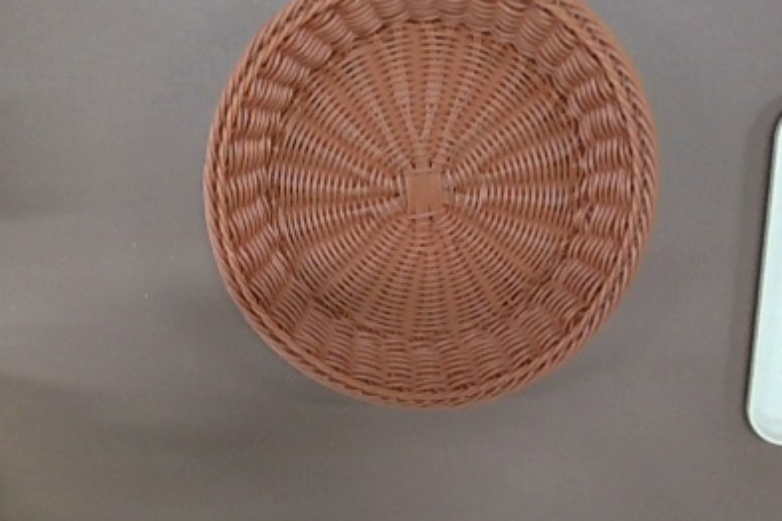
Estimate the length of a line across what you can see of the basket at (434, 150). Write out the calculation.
Actual span ~ 28.9 cm
Opposite edges: (205, 177), (655, 177)
Apparent span = 655 - 205 = 450 px
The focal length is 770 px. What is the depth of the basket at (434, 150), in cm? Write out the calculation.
Depth = focal length * actual span / apparent span = 770 * 28.9 / 450 = 49.5 cm
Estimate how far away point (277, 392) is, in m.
0.607
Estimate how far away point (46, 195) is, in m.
0.564
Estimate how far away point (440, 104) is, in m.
0.523
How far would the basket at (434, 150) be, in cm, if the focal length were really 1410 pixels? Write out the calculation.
Depth = focal length * actual span / apparent span = 1410 * 28.9 / 450 = 90.6 cm
